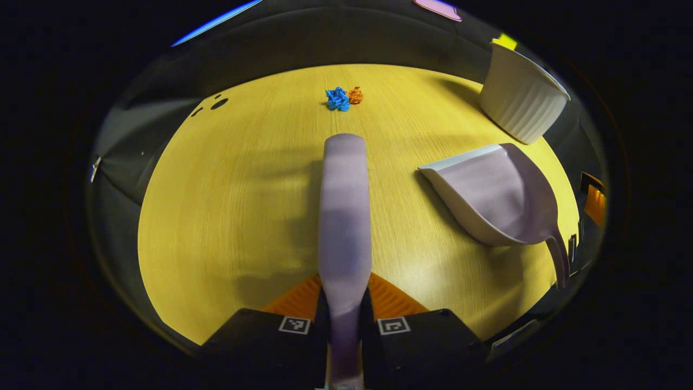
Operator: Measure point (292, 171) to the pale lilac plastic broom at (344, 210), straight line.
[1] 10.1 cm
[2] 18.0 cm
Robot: 1
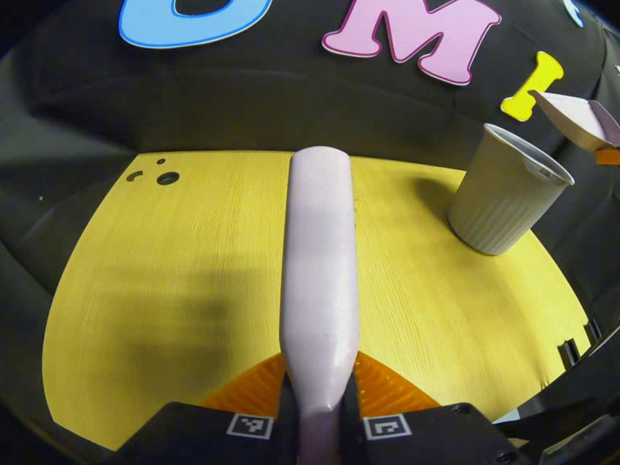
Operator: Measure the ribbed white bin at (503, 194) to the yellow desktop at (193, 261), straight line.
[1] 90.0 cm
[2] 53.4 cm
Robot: 2
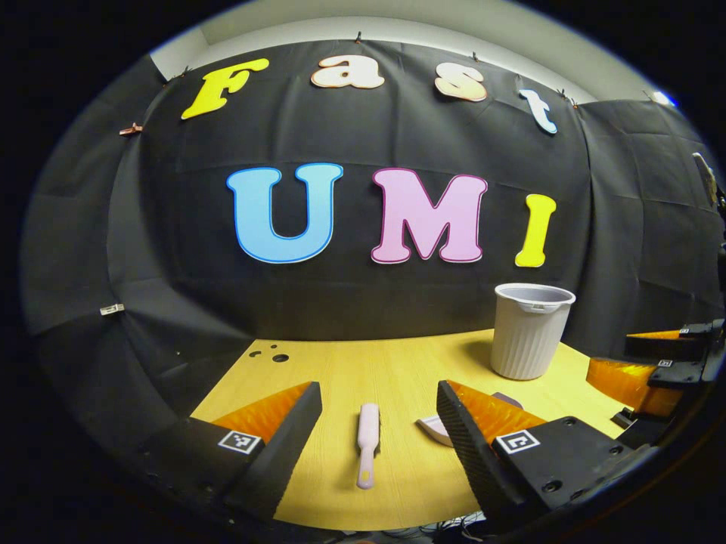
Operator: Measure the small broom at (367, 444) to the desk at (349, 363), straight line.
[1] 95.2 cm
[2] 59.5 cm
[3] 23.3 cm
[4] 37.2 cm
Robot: 4
